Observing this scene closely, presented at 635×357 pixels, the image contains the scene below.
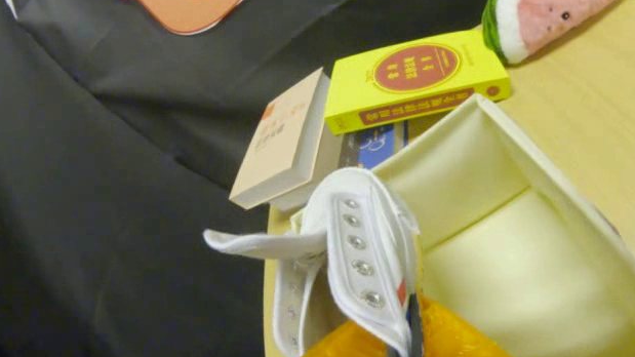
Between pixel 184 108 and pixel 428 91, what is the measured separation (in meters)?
0.663

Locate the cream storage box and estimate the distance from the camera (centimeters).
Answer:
[541,256], 24.4 centimeters

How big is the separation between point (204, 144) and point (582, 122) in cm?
87.6

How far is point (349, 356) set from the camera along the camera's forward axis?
0.101 metres

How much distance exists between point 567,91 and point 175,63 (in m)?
0.827

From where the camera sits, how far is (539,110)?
346 millimetres

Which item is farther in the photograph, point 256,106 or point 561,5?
point 256,106

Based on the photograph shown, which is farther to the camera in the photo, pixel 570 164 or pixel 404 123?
pixel 404 123

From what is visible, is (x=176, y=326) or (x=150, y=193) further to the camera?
(x=150, y=193)

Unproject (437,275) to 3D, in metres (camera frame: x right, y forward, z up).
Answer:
(0.119, 0.320, -0.120)

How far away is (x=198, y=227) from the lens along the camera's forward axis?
34.45 inches

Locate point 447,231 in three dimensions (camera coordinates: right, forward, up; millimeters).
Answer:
(131, 318, -65)

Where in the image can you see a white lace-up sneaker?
[355, 242]

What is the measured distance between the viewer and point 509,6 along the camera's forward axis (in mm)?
343

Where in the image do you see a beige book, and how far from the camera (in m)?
(283, 141), 0.524 m

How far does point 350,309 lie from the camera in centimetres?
11.5

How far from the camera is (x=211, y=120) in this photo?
33.08 inches

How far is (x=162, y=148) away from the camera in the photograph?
0.877 metres

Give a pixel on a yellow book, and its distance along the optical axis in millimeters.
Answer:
[417, 81], 423 millimeters

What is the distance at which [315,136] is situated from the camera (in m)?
0.510

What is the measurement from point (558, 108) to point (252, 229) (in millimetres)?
883
